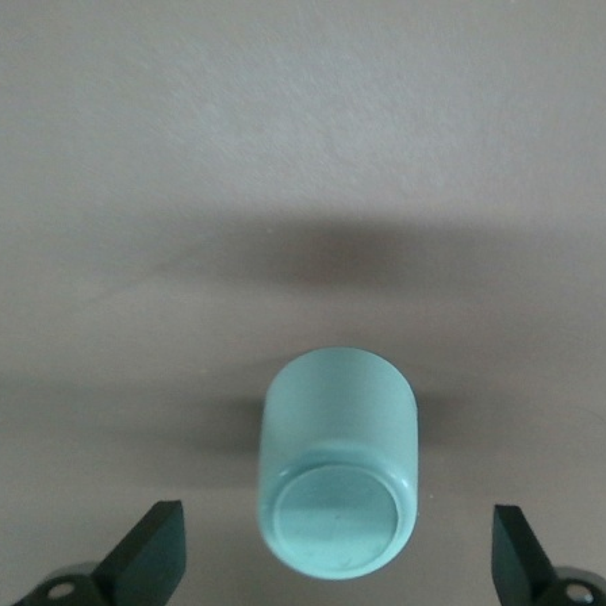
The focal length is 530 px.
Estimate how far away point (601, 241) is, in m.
0.24
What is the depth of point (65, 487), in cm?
25.7
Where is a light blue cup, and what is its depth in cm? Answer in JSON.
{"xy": [337, 497], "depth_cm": 17.3}
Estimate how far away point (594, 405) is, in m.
0.26
